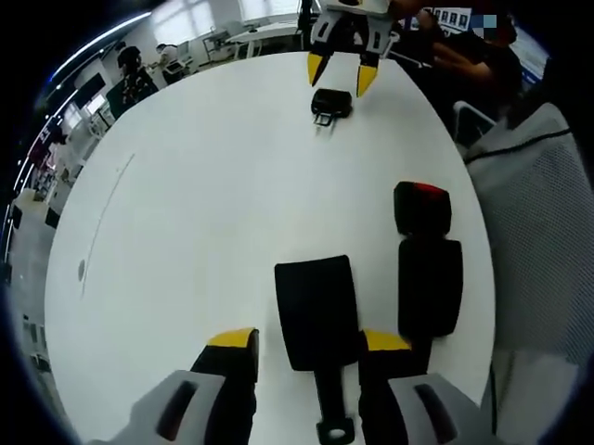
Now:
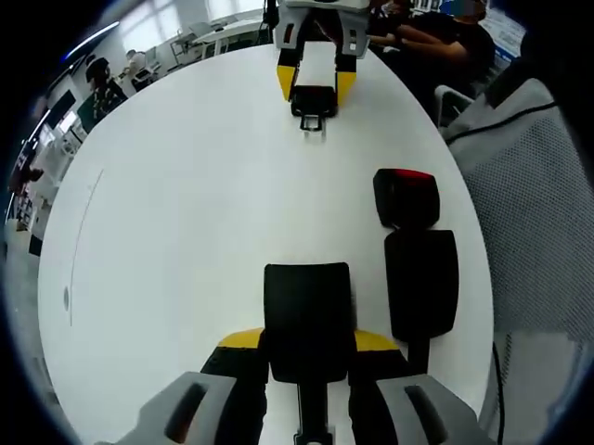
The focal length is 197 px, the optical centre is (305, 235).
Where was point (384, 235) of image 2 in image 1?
[399, 242]
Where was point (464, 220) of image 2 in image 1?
[473, 233]
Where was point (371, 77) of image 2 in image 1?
[392, 85]
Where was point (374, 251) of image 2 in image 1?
[388, 255]
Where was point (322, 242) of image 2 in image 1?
[341, 243]
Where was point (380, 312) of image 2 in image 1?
[389, 312]
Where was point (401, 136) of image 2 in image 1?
[419, 149]
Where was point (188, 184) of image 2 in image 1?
[214, 177]
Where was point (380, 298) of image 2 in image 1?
[389, 299]
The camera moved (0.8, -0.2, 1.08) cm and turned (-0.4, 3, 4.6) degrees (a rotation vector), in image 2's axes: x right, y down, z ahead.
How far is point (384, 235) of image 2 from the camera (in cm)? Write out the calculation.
Same point in image 1: (399, 242)
Lens distortion: too large to triangulate
Estimated depth ≈ 14.6 cm
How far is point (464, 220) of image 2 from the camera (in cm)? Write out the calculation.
Same point in image 1: (473, 233)
Lens distortion: too large to triangulate
Estimated depth ≈ 14.8 cm
